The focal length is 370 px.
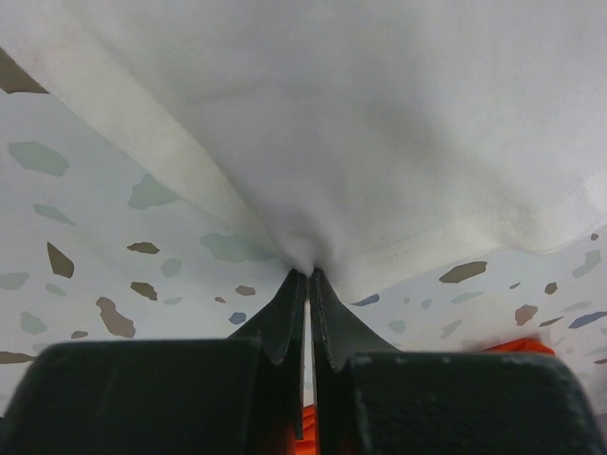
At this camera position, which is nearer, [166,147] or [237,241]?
[166,147]

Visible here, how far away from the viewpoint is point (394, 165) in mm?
122

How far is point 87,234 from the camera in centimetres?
12.5

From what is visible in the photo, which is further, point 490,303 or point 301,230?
point 490,303

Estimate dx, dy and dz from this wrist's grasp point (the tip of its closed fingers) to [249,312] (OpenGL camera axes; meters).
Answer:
(-0.026, -0.017, -0.018)

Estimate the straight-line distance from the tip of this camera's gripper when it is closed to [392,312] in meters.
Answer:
0.054

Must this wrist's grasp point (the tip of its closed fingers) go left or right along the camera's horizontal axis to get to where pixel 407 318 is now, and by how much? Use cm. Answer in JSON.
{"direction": "right", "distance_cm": 4.9}

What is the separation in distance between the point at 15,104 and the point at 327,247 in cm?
10.3

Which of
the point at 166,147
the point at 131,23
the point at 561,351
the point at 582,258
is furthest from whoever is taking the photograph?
the point at 561,351

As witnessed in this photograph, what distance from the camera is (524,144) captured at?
11.9 centimetres

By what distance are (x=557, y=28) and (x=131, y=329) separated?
0.619ft

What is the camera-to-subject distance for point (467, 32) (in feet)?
0.313

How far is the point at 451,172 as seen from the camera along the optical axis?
4.94 inches

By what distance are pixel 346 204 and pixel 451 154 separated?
38 mm

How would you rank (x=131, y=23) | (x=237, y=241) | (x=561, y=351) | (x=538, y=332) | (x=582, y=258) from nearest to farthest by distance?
(x=131, y=23), (x=237, y=241), (x=582, y=258), (x=538, y=332), (x=561, y=351)

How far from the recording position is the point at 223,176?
0.117 metres

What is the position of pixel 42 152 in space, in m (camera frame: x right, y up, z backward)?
(-0.075, 0.023, -0.103)

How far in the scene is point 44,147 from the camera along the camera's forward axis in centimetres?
10.2

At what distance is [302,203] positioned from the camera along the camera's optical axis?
0.129 m

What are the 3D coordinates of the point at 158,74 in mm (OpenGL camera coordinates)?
(-39, 40, -94)

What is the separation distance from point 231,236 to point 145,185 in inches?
1.32

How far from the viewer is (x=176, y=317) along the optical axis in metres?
0.164

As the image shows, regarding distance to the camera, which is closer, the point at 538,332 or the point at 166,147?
the point at 166,147

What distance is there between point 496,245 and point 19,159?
0.164 m

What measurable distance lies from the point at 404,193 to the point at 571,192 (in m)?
0.061

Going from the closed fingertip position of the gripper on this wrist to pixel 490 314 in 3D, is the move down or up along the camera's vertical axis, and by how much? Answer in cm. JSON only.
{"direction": "down", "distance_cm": 2.4}

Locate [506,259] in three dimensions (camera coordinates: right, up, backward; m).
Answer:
(0.085, -0.011, -0.160)
